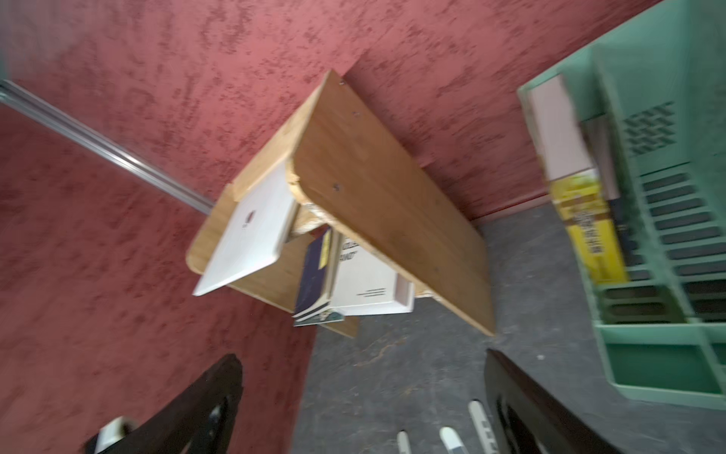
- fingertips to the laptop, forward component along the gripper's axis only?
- Roughly 9.7 inches
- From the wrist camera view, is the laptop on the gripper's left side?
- Yes
